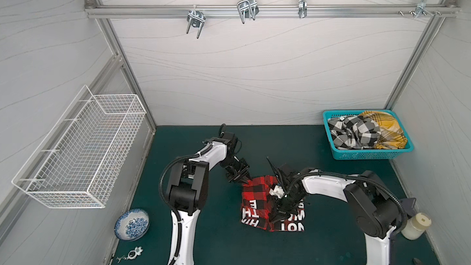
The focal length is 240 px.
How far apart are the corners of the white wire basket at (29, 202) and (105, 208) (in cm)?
16.5
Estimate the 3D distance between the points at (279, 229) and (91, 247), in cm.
64.2
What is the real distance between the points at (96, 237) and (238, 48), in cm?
86.6
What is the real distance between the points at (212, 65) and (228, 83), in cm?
11.2
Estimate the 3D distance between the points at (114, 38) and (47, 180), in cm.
57.7
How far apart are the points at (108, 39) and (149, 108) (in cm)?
35.6
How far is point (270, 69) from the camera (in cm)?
102.8
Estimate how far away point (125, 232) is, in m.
0.87
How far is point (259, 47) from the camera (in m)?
0.94
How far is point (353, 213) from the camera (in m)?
0.55
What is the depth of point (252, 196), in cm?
93.7
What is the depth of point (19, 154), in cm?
55.7
